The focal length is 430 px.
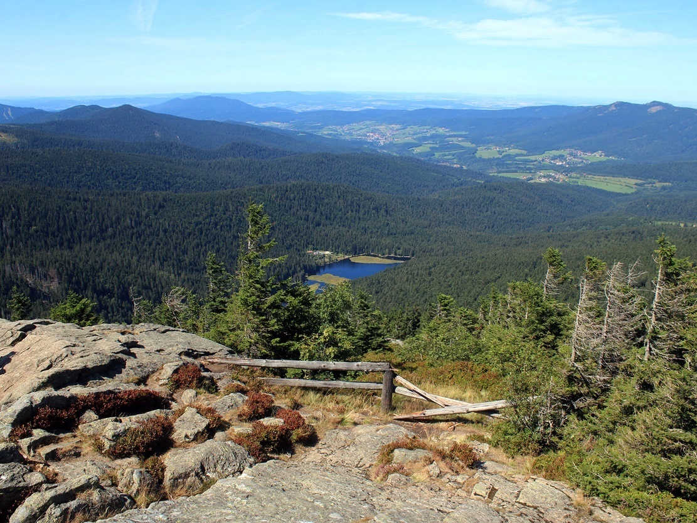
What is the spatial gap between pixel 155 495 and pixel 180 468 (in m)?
0.79

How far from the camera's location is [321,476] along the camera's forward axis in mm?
10211

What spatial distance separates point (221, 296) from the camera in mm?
50344

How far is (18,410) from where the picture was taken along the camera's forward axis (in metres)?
10.4

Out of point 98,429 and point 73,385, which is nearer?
point 98,429

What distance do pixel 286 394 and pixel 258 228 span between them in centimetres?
1405

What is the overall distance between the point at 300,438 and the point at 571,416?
24.7 feet

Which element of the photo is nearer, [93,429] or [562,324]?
[93,429]

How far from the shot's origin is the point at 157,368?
16.0m

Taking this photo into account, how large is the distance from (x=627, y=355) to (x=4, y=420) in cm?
1866

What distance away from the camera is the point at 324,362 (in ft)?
48.9

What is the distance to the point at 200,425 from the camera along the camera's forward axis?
1161 cm

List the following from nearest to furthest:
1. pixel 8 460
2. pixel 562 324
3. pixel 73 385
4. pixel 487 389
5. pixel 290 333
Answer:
pixel 8 460 → pixel 73 385 → pixel 487 389 → pixel 290 333 → pixel 562 324

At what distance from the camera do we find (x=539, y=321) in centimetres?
3380

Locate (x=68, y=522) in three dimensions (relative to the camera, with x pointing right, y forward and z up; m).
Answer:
(-4.96, 7.64, -4.63)

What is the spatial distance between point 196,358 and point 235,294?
8.71 meters

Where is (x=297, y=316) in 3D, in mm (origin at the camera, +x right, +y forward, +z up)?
(-3120, 26188, -3328)

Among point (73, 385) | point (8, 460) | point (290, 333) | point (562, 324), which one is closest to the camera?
point (8, 460)

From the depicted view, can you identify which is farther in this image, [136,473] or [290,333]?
[290,333]

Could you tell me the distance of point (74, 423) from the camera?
11148mm

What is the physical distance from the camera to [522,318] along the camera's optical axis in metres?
38.7

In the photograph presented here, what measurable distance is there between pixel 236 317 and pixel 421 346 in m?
16.9

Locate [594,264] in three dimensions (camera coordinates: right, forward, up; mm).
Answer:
(18228, 32196, -265)
